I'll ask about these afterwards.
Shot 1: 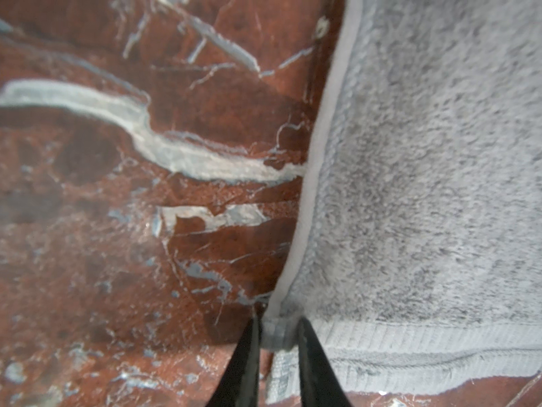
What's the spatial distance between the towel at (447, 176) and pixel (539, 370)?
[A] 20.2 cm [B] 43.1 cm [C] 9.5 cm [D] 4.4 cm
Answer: A
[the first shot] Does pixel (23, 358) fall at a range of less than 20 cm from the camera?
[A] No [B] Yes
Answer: B
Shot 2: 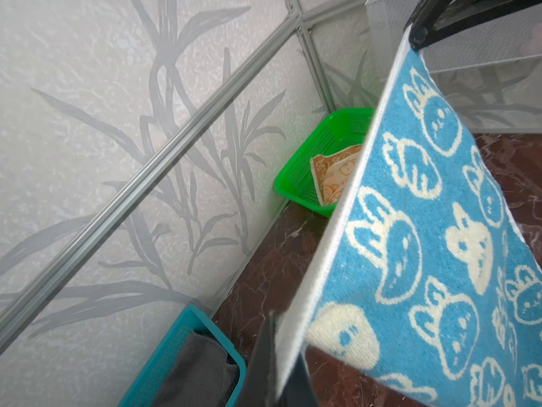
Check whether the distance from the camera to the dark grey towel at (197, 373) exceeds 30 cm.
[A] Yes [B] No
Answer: A
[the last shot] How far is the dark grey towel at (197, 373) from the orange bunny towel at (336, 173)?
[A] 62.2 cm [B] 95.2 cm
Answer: A
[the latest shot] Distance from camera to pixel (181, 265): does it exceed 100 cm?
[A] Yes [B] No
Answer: B
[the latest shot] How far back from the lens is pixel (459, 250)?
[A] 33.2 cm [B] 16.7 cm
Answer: B
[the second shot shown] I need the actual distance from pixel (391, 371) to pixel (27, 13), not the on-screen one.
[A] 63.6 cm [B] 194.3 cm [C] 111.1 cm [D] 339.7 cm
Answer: A
